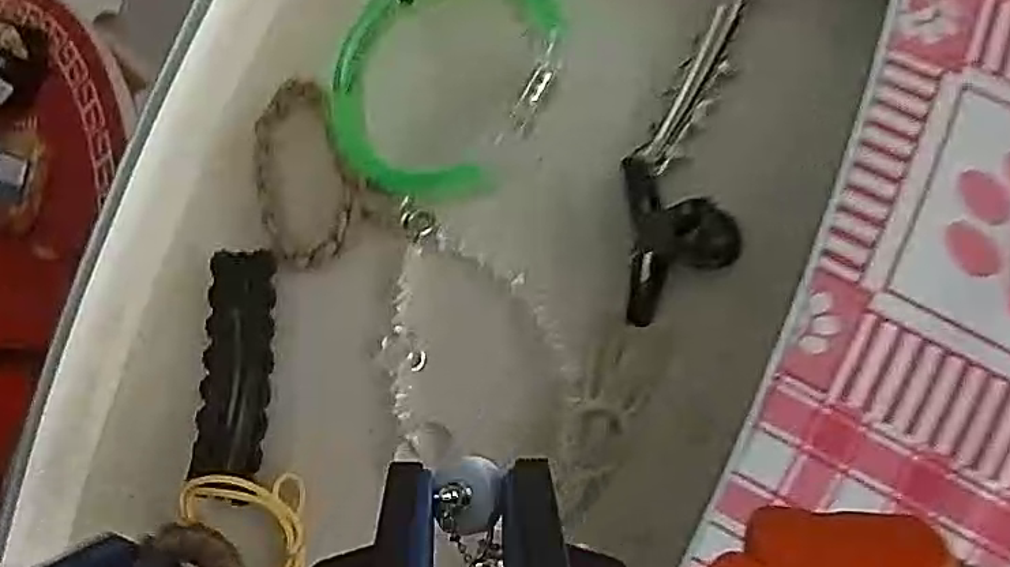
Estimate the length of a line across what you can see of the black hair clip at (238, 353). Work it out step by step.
True span ≈ 7.2 cm
Edge pixels: (226, 474), (249, 250)
Span in the image = √((249 − 226)² + (474 − 250)²) = 225 px
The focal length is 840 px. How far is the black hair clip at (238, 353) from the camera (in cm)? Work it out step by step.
Distance = focal length × true span / span in the image = 840 × 7.2 / 225 = 26.9 cm
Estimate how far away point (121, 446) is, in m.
0.284
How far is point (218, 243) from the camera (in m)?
0.278
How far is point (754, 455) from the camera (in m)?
0.202
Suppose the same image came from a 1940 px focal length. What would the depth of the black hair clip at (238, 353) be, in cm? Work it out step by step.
Distance = focal length × true span / span in the image = 1940 × 7.2 / 225 = 62.1 cm
